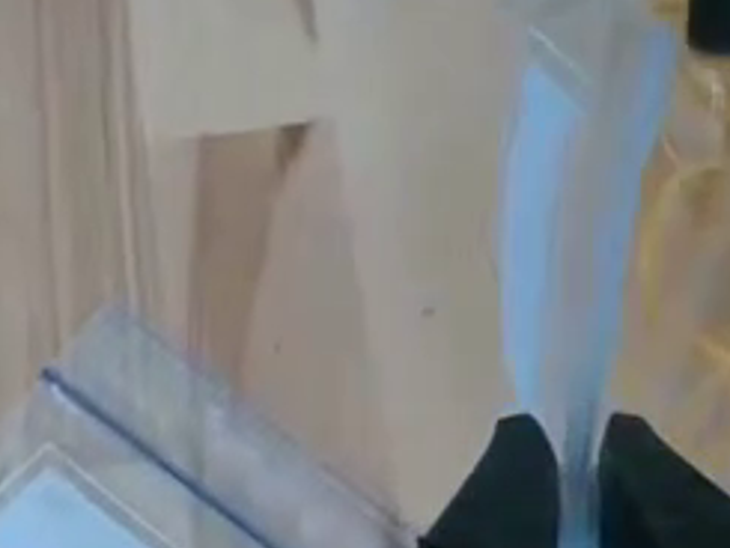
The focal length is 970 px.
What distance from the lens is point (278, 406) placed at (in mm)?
216

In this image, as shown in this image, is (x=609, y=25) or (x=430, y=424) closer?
(x=430, y=424)

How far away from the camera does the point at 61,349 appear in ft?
0.729

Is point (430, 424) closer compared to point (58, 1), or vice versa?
point (430, 424)

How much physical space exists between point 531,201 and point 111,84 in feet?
0.338

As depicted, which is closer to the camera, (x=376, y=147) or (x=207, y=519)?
(x=207, y=519)

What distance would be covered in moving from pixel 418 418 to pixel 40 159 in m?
0.106

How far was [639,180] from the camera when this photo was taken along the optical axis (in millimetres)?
226

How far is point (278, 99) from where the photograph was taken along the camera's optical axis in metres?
0.236

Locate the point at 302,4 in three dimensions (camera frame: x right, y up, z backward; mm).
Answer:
(-14, 66, -243)

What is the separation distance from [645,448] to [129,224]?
162 millimetres

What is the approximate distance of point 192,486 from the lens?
0.212m

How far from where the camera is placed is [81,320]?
0.224m

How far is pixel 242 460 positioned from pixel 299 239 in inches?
2.03

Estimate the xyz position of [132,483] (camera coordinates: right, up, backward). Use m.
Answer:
(-0.049, -0.045, -0.213)

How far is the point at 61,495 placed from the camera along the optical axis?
213 mm

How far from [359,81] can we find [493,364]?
0.249ft

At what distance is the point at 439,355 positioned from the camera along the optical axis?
0.218 meters

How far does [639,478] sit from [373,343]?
137 millimetres

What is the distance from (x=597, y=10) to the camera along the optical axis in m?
0.238

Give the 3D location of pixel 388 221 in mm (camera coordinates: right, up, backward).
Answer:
(6, 12, -227)
